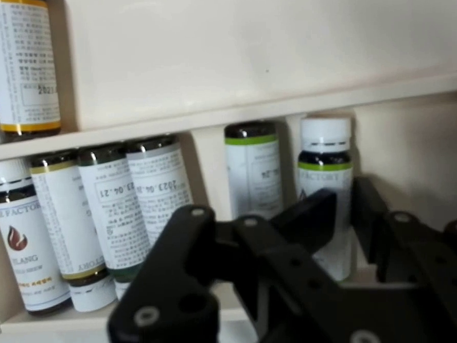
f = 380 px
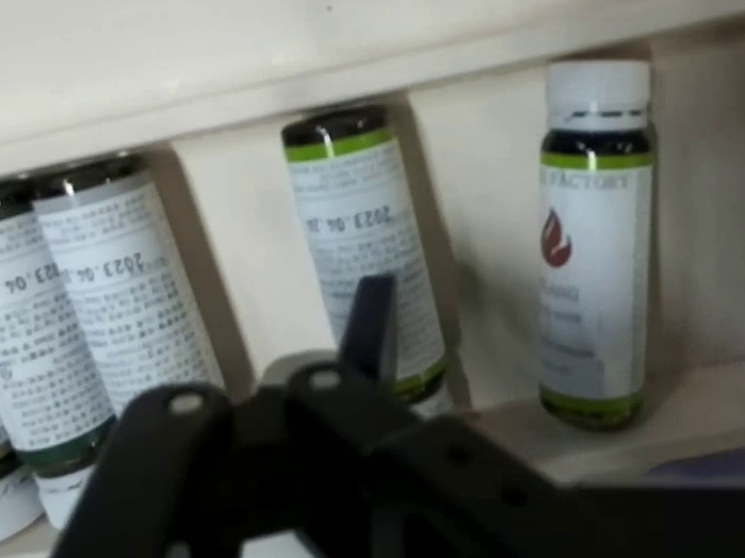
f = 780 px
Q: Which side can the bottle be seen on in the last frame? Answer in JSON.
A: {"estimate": "right"}
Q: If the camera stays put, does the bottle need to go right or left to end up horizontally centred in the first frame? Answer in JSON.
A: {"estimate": "right"}
